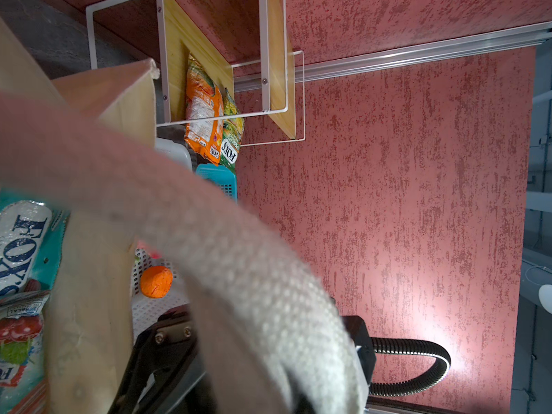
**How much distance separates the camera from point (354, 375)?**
69 millimeters

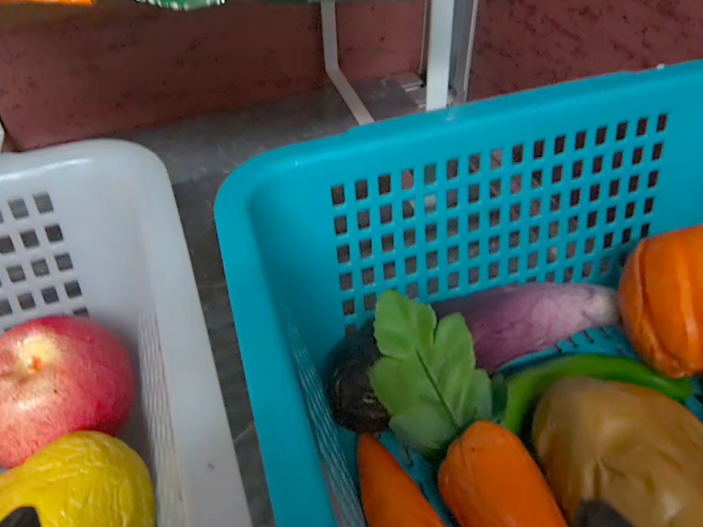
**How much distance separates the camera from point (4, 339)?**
220 millimeters

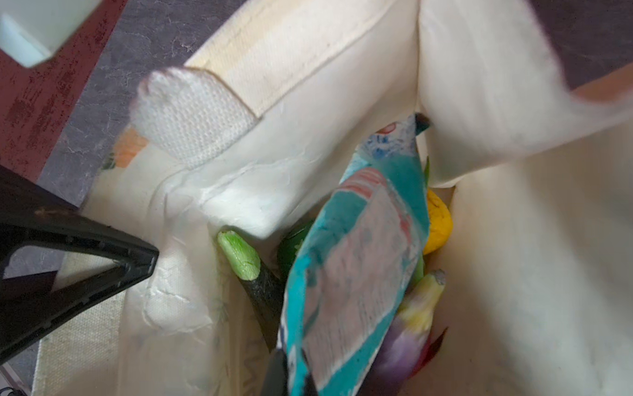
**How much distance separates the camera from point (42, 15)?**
76 millimeters

